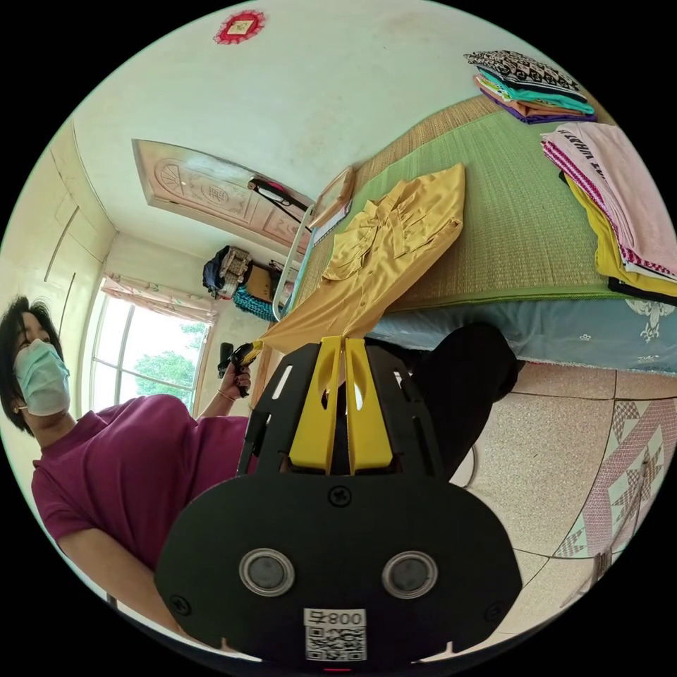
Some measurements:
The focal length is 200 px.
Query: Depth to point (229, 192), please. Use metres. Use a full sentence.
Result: The camera's distance to point (229, 192) comes out to 1.46 m.
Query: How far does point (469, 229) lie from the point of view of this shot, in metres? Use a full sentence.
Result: From where the picture was taken, point (469, 229) is about 0.39 m away.
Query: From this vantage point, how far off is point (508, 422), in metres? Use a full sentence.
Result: Point (508, 422) appears at a camera distance of 0.65 m.
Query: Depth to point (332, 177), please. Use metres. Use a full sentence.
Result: The distance between the lens and point (332, 177) is 1.20 m.
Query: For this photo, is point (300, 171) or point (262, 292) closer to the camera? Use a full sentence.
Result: From the camera's viewpoint, the closer of point (300, 171) and point (262, 292) is point (300, 171).
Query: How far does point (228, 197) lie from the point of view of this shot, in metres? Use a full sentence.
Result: Point (228, 197) is at a depth of 1.56 m.
